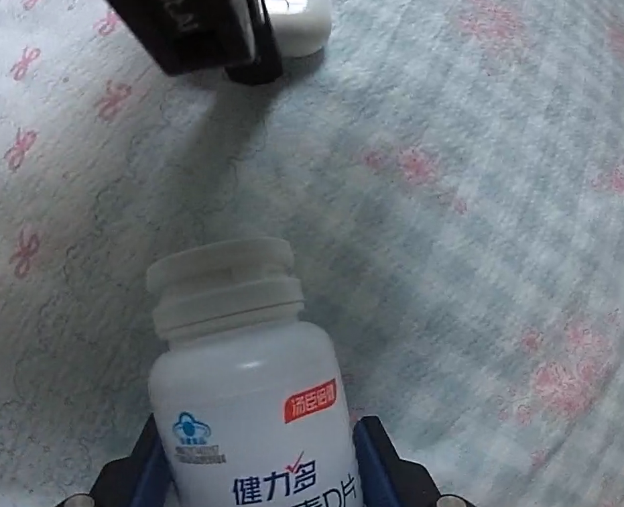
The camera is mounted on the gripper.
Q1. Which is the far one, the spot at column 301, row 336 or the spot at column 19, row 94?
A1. spot at column 19, row 94

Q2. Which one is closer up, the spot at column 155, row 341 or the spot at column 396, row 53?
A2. spot at column 155, row 341

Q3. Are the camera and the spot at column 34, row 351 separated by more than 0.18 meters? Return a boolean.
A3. false

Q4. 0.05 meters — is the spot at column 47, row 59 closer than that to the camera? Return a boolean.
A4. false

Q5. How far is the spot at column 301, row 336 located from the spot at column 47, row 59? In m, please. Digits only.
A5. 0.134

